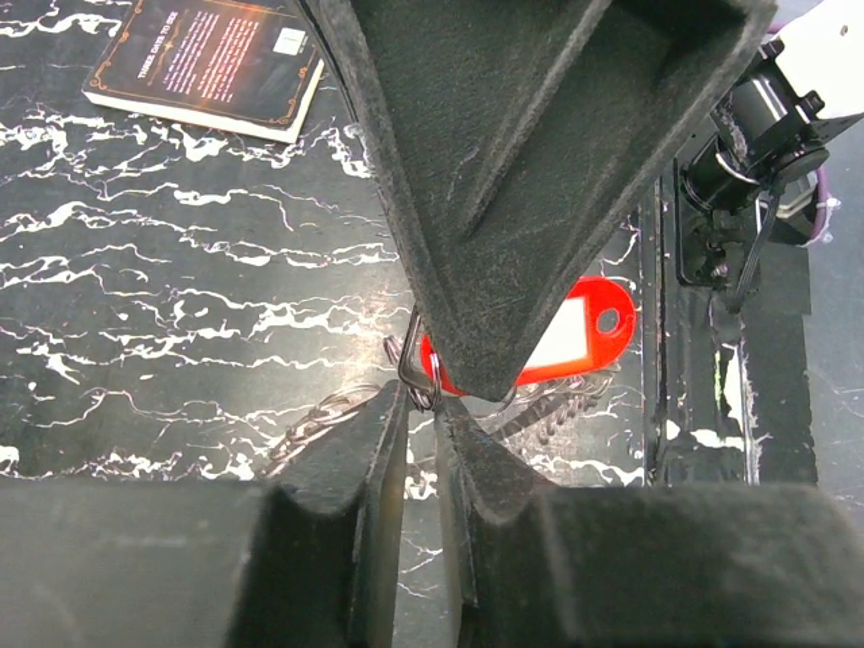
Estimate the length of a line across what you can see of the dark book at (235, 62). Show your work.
Physical span ~ 21.5 cm
Edge pixels: (113, 38), (318, 79)
Apparent span = sqrt((318 - 113)**2 + (79 - 38)**2) = 209 px
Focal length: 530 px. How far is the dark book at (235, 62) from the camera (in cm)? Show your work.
Depth = focal length * physical span / apparent span = 530 * 21.5 / 209 = 54.5 cm
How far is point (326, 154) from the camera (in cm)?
49.6
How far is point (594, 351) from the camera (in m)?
0.12
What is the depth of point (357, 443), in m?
0.10
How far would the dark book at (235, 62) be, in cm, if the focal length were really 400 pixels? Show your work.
Depth = focal length * physical span / apparent span = 400 * 21.5 / 209 = 41.1 cm
